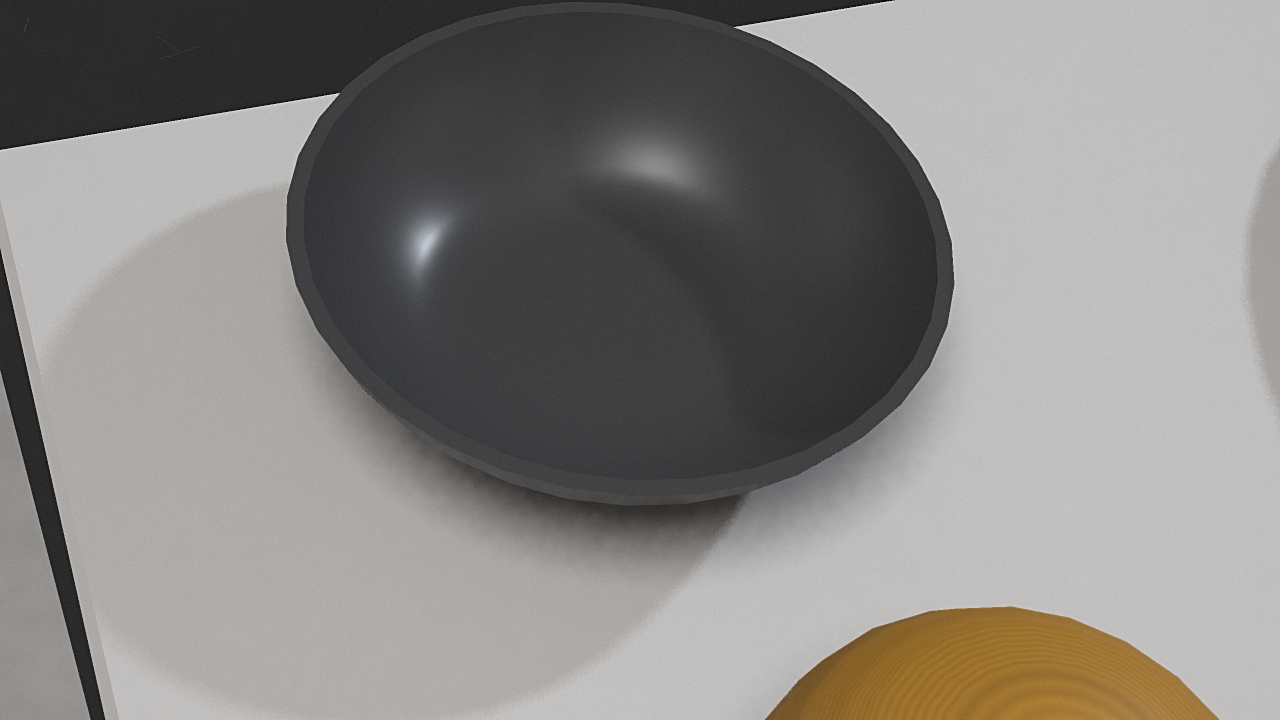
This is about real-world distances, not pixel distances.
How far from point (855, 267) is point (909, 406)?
2.8 centimetres

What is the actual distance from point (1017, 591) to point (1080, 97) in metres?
0.14

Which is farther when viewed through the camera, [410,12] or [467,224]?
[410,12]

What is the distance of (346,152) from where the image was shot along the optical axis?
322mm

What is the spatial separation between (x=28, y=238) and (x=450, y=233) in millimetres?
80

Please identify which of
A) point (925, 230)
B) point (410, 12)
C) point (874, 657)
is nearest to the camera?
point (874, 657)

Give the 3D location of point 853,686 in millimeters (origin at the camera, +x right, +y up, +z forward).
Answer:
(27, -42, 225)

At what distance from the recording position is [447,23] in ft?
1.70

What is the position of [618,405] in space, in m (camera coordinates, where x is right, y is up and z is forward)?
(-0.004, -0.008, 0.319)

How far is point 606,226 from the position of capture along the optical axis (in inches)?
13.66

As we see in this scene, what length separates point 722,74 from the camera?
349mm

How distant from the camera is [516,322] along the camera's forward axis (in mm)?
329

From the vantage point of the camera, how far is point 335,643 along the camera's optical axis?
11.26 inches

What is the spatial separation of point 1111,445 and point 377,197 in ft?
0.48

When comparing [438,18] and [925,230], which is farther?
[438,18]

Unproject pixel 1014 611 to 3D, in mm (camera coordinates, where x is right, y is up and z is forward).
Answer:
(51, -34, 236)

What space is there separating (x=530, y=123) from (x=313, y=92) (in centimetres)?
19.0

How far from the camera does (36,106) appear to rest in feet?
1.60

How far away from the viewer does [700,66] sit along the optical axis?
350mm

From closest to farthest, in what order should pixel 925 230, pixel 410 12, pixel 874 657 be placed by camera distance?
pixel 874 657 → pixel 925 230 → pixel 410 12

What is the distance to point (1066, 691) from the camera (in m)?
0.22
